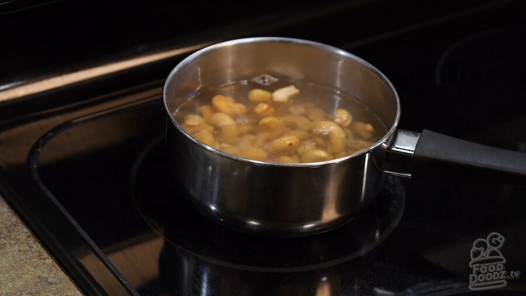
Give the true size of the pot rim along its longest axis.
169mm.
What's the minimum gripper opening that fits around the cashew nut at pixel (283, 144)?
Around 11mm, I'd say.
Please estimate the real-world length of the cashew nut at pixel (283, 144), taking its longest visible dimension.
I'd put the cashew nut at pixel (283, 144) at 24mm.
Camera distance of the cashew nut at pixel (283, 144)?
685mm from the camera.
